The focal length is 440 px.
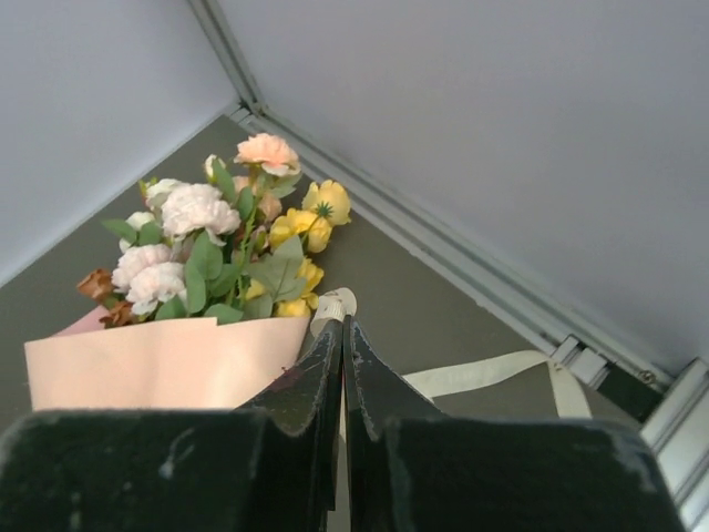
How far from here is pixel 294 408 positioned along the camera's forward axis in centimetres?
7.7

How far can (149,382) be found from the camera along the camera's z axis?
0.396 meters

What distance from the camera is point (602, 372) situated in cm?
39.8

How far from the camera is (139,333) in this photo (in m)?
0.425

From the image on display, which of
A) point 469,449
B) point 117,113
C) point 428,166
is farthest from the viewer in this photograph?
point 117,113

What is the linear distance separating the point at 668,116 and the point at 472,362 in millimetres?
257

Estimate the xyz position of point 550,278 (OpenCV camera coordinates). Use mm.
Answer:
(207, 10, 458)

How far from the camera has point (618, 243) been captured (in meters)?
0.352

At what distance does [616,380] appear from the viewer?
0.395 metres

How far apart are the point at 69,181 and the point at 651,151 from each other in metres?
0.728

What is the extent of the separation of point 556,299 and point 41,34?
0.689 m

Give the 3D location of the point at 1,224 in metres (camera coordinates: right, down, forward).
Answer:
(-0.511, -0.066, 0.622)

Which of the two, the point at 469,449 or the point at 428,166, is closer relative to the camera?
the point at 469,449

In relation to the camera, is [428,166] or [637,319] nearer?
[637,319]

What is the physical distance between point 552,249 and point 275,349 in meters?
0.290

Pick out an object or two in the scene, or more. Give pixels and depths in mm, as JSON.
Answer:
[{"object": "paper", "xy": [156, 360], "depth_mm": 404}, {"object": "flowers", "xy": [211, 249], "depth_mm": 445}]

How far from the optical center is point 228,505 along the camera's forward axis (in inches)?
1.16

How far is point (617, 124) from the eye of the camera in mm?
280
